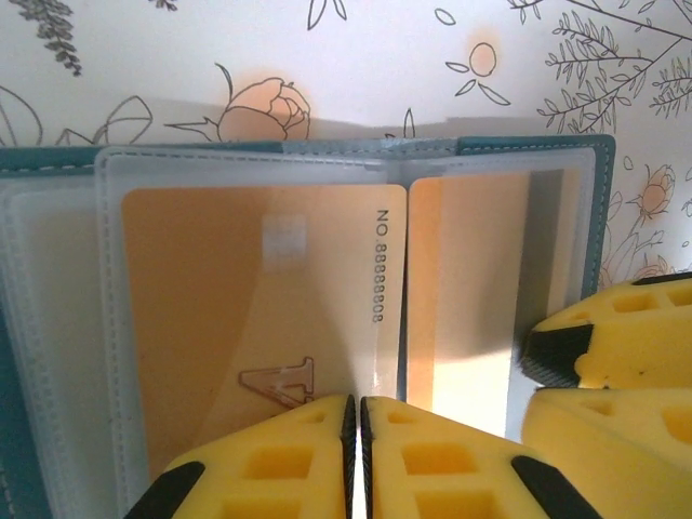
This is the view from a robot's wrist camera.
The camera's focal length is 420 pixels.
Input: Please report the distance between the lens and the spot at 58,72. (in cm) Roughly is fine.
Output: 7
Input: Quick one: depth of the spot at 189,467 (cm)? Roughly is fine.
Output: 6
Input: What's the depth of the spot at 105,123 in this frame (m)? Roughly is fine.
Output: 0.07
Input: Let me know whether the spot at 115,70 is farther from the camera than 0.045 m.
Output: Yes.
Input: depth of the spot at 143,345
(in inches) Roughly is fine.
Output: 3
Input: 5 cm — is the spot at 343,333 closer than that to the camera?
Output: No.
